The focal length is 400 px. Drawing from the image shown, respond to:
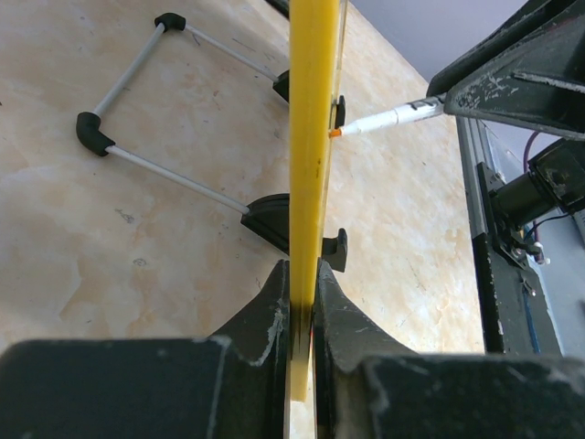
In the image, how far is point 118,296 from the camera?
0.179m

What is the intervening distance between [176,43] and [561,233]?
0.766 meters

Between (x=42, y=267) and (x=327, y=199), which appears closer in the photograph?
(x=42, y=267)

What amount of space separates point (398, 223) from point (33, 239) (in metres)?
0.295

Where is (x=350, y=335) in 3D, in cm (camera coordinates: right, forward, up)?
(1.1, 7.7, -2.3)

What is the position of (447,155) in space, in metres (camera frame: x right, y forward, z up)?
(0.224, 0.563, 0.092)

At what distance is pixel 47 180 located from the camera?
185 millimetres

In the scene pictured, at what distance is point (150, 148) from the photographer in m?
0.233

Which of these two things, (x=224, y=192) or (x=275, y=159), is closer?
(x=224, y=192)

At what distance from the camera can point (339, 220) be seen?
31.6cm

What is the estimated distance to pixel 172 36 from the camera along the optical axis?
0.987ft

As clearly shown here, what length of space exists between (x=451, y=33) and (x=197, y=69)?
586mm

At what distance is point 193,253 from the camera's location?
8.44 inches

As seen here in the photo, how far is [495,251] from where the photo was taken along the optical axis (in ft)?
1.569

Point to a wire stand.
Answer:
(94, 135)

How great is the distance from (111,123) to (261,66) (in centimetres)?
17.5

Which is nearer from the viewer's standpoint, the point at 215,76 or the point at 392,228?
the point at 215,76

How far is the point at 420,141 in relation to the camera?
52.6cm
